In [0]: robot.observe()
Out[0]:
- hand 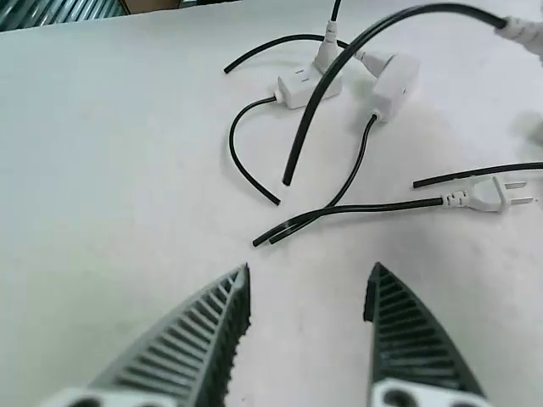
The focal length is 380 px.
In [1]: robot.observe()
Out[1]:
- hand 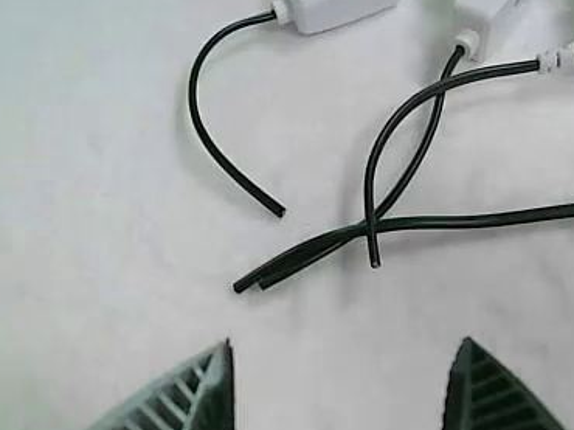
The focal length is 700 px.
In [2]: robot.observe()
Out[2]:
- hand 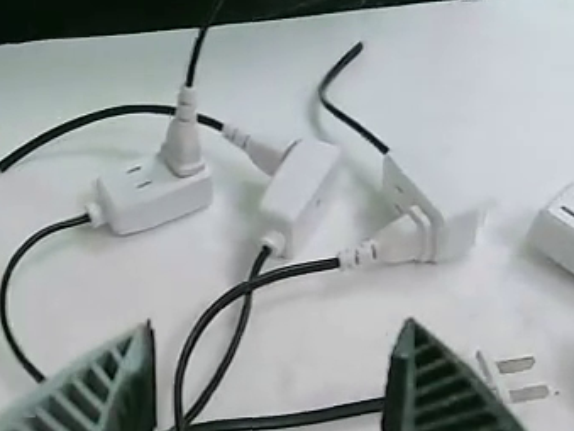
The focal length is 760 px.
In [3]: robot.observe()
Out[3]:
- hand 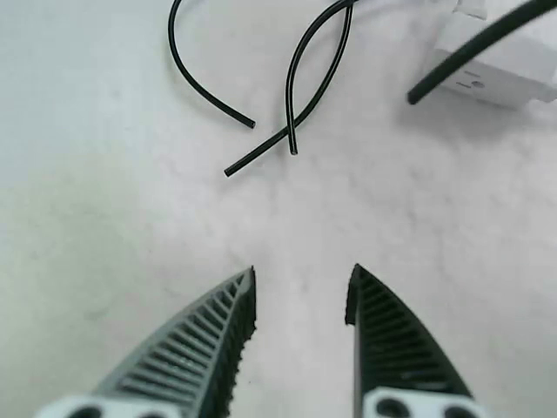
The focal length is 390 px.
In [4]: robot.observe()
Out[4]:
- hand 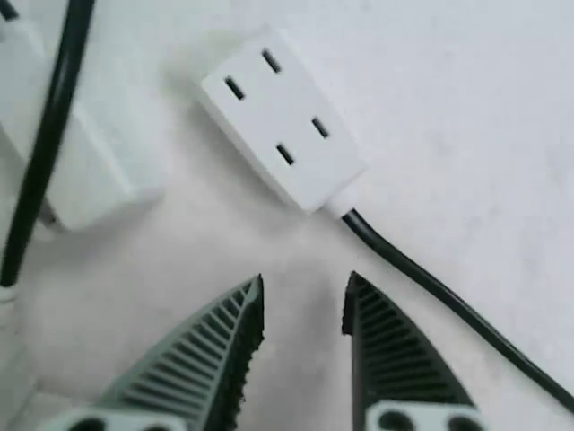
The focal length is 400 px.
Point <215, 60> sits 13.1 cm from the camera.
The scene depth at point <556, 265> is 14.4 cm.
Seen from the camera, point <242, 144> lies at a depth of 11.3 cm.
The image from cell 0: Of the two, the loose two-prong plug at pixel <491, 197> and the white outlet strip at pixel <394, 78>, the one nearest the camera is the loose two-prong plug.
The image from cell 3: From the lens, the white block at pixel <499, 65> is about 16.0 cm away.
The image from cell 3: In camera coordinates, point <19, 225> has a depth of 22.3 cm.
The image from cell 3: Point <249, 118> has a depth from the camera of 20.5 cm.
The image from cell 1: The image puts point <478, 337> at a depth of 23.1 cm.
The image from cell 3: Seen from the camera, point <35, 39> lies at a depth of 25.4 cm.
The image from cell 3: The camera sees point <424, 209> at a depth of 18.1 cm.
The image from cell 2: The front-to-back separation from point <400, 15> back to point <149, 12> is 16.2 cm.
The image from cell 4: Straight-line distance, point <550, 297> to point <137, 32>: 16.6 cm.
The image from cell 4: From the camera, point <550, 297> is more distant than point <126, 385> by 6.0 cm.
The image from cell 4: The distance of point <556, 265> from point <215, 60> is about 13.7 cm.
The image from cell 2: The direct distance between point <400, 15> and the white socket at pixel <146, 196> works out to 22.7 cm.
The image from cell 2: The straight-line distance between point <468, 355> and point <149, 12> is 44.8 cm.
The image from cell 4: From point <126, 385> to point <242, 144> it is 6.5 cm.
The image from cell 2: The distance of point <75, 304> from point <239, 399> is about 8.2 cm.
